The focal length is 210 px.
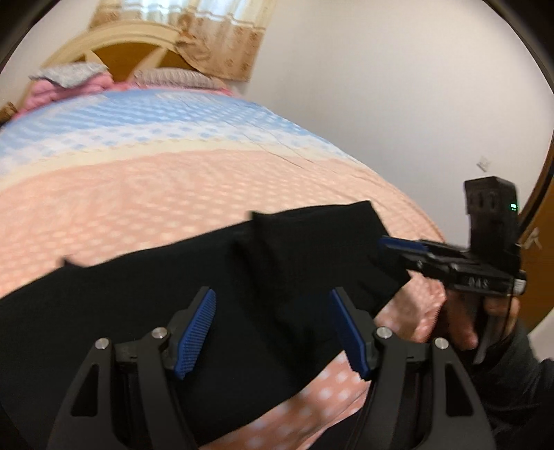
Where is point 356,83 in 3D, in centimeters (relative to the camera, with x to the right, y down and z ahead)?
(64.9, -117.0, 121.9)

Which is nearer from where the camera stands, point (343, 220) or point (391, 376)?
point (391, 376)

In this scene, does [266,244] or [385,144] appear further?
[385,144]

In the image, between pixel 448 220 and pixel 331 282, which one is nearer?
pixel 331 282

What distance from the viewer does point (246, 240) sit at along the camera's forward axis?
0.19 metres

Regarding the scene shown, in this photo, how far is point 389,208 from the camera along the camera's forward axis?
1.322 feet

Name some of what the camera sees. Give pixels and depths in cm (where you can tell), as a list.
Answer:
- headboard (114,45)
- bed (166,194): 23.6 cm

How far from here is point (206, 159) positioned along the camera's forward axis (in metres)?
0.34

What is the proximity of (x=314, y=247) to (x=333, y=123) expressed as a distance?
166.1 centimetres

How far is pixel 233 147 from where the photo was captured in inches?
16.85

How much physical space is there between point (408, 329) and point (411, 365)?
234mm

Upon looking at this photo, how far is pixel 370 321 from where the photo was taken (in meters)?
0.08

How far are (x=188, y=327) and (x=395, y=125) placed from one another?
156.9cm

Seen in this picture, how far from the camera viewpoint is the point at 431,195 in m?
1.05

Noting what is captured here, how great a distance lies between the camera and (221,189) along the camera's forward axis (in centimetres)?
26.1

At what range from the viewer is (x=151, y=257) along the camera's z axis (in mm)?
151

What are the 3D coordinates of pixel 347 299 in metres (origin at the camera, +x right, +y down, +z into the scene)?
(0.038, 0.032, 0.099)

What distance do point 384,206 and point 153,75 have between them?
61.79 inches
